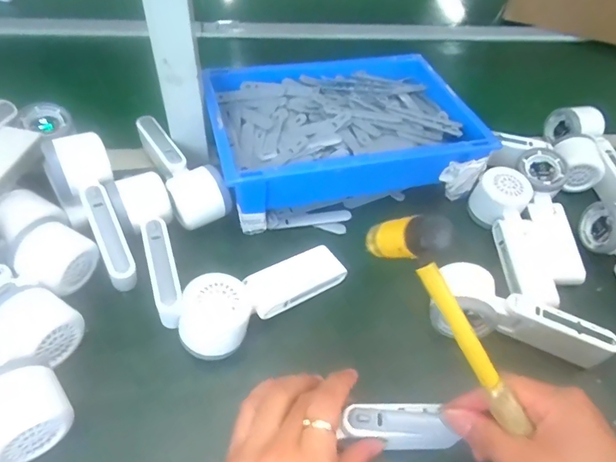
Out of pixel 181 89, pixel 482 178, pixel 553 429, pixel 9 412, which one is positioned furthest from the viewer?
pixel 482 178

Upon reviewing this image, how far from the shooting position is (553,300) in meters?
0.44

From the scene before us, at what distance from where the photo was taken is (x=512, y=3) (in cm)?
138.3

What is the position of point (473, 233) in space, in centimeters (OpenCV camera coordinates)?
(19.7, 0.3, 52.9)

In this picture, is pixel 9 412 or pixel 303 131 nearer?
pixel 9 412

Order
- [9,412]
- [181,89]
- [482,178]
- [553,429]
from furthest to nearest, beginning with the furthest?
[482,178] → [181,89] → [9,412] → [553,429]

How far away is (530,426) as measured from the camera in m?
0.29

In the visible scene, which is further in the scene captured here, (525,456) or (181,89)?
(181,89)

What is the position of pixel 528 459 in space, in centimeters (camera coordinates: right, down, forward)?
(14.4, 14.9, 29.0)

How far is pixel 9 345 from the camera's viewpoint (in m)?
0.35

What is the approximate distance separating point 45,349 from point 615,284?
561mm

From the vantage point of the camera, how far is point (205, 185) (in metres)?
0.48

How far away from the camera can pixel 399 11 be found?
1122 mm

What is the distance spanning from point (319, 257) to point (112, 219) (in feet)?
0.67

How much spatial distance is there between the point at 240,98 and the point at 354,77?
5.99 inches

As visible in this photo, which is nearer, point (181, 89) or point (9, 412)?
point (9, 412)

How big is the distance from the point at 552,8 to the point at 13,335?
1533 mm

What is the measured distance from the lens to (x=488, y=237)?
517mm

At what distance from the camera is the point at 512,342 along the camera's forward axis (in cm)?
43.3

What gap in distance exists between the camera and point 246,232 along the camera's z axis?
0.48 m

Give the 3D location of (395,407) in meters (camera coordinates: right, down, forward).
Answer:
(0.067, 0.136, 0.342)

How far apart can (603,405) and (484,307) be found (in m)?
0.15

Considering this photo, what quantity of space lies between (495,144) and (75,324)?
45.2cm
